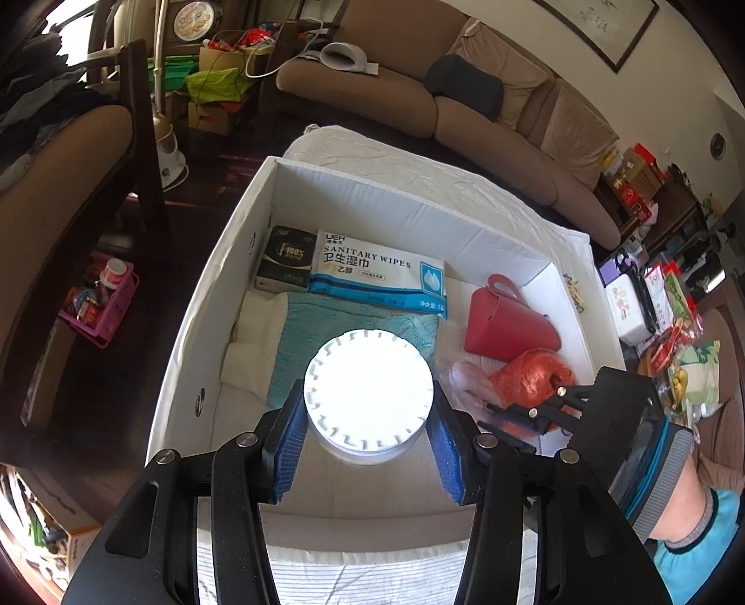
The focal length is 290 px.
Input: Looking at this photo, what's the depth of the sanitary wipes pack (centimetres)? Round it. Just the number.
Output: 31
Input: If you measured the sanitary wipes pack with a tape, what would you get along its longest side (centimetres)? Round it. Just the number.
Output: 16
